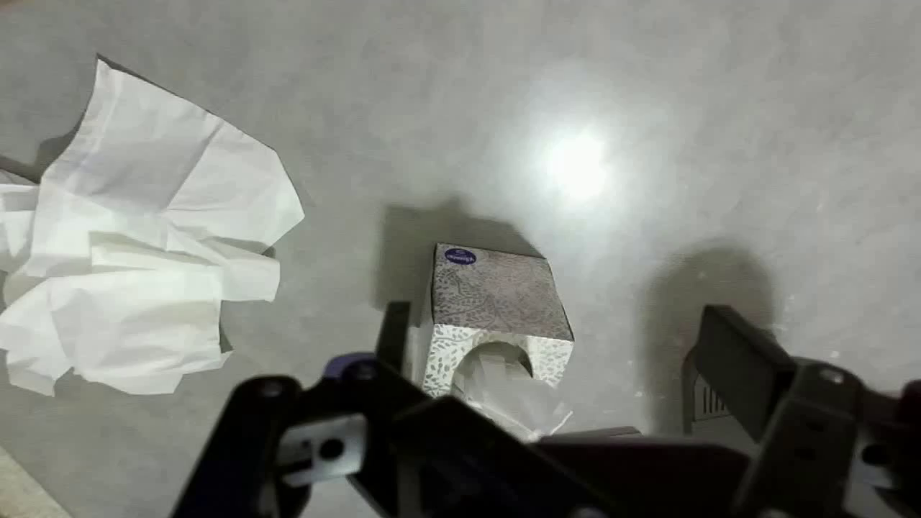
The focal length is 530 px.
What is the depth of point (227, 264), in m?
0.488
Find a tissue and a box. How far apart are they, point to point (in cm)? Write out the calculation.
Tissue: pixel (145, 225), depth: about 45.8 cm
Box: pixel (493, 303), depth: about 43.7 cm
Gap in the image plane: about 30.8 cm
Depth gap = 45.8 - 43.7 = 2.1 cm
Total distance = sqrt(gap in the image plane^2 + depth gap^2) = sqrt(30.8^2 + 2.1^2) = 30.9 cm
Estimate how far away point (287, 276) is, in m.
0.534
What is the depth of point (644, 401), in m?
0.623
